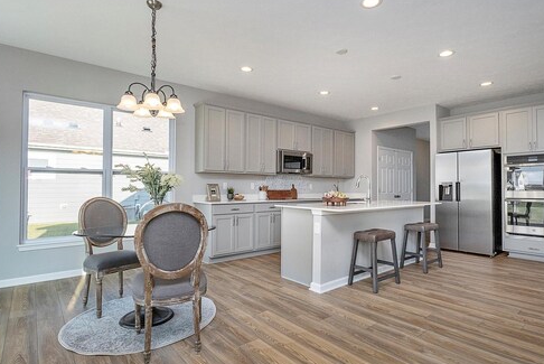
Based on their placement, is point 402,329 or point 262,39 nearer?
point 402,329

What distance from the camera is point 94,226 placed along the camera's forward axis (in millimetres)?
3210

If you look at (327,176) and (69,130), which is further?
(327,176)

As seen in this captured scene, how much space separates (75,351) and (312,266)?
88.3 inches

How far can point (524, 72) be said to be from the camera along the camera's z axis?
4.03 m

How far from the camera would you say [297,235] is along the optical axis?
3.72m

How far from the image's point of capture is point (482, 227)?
4971 mm

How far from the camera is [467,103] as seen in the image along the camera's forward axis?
5609mm

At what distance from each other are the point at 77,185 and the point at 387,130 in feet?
20.2

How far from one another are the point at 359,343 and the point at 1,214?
411cm

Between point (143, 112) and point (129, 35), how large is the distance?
43.0 inches

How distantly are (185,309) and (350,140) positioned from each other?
5391 millimetres

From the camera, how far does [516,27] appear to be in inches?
114

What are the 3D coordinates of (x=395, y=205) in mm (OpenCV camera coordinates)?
(1674, 315, 4019)

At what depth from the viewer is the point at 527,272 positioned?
13.0 ft

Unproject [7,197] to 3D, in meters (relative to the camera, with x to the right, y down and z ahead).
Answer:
(-3.06, 0.18, 3.72)

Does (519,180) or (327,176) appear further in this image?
(327,176)

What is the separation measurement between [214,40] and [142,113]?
1.20 metres

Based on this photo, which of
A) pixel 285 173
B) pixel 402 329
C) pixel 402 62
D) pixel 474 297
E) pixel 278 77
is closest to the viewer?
pixel 402 329

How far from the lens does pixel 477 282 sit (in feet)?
11.8

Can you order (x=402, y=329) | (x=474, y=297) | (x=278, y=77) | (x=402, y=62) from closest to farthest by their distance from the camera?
(x=402, y=329) < (x=474, y=297) < (x=402, y=62) < (x=278, y=77)

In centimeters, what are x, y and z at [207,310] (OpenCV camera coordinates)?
(-59, 120, 289)

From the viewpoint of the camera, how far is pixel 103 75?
169 inches
